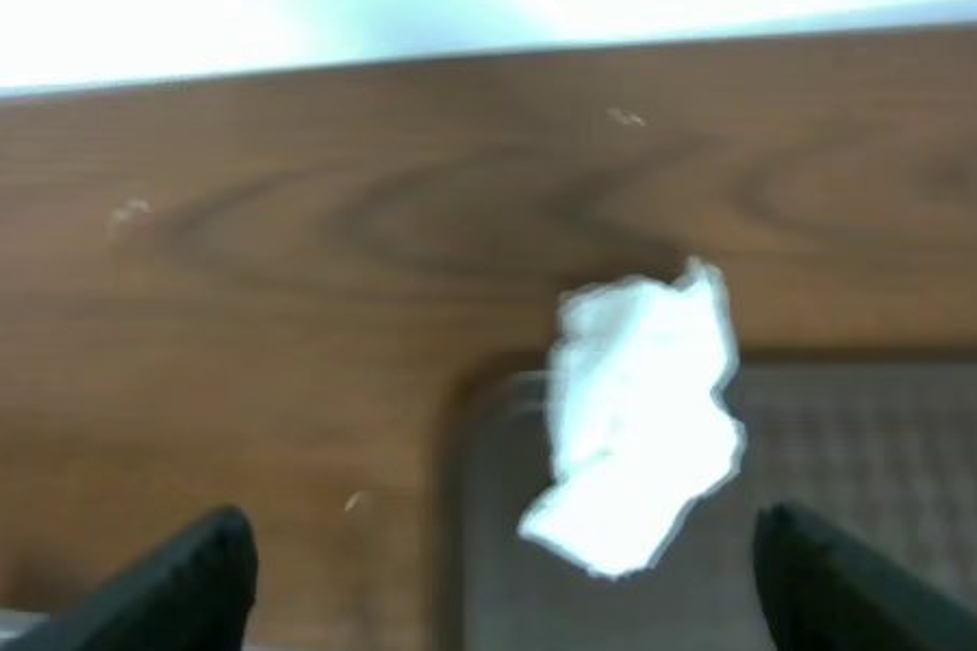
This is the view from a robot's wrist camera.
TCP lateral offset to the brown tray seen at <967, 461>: right 20 cm
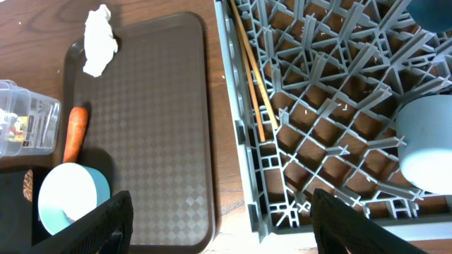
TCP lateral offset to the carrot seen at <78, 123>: left 27 cm
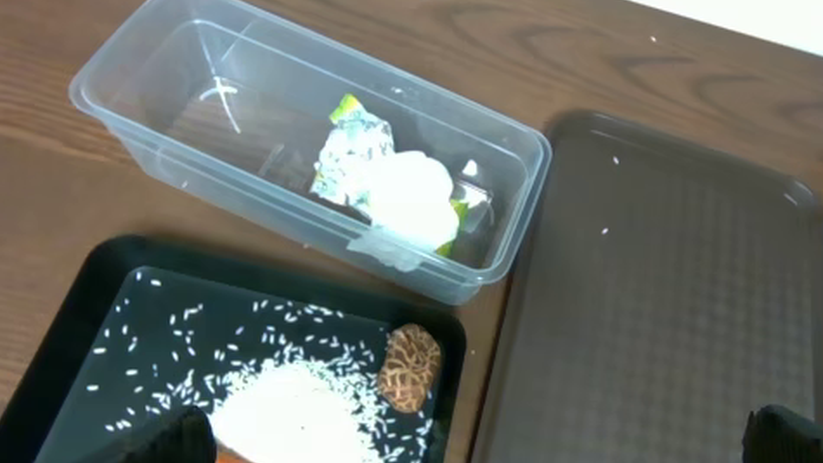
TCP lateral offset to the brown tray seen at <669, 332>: right 16 cm
